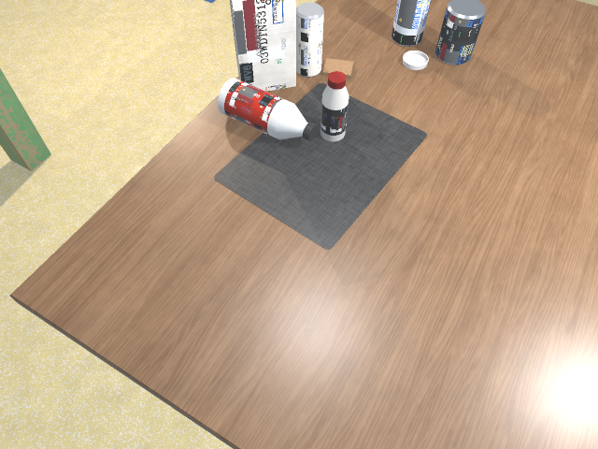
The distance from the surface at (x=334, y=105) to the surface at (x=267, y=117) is 11.8 cm.
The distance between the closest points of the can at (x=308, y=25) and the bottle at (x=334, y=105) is 13.8 cm.
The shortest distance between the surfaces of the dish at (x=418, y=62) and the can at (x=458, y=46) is 2.3 cm.
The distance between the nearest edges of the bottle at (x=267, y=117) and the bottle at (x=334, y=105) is 1.5 cm.
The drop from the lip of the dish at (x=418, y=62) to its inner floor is 0.8 cm.
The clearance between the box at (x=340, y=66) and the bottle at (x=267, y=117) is 15.1 cm.
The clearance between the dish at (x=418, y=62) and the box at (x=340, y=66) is 10.3 cm.
